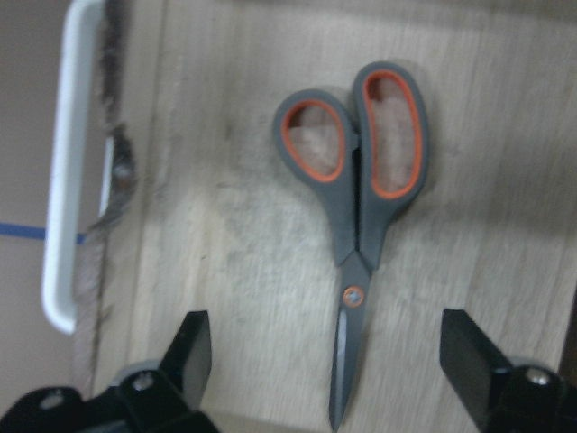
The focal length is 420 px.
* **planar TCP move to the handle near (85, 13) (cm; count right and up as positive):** [-10.8, +12.1]
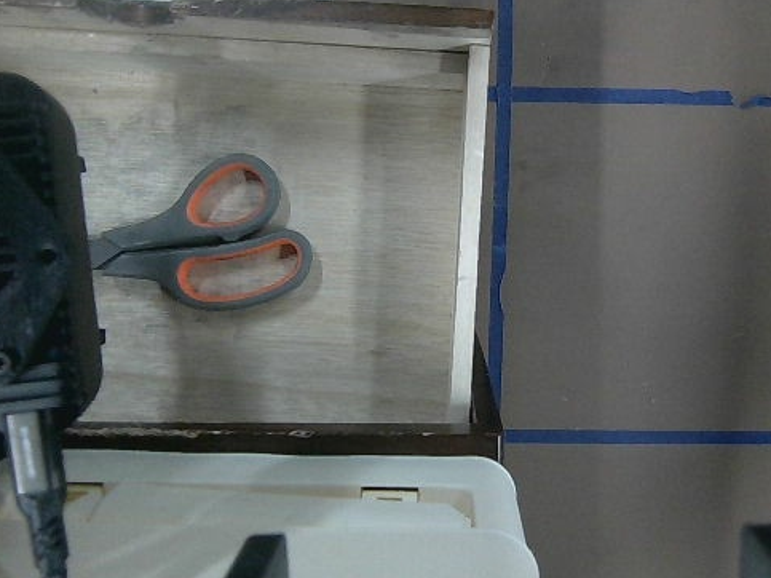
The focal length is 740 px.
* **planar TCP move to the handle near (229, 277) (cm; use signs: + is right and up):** [-13.1, +3.3]
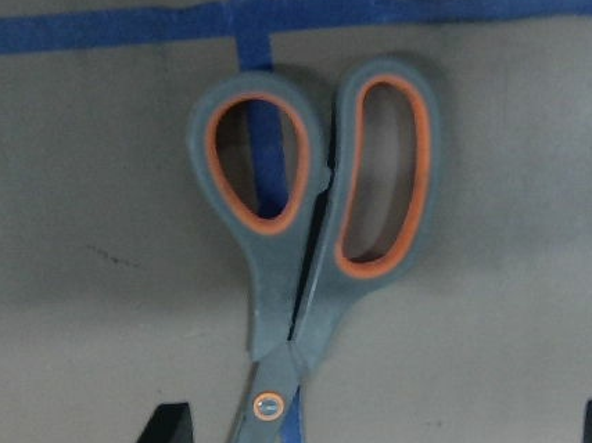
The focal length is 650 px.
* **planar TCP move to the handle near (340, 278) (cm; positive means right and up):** [-1.3, +2.0]
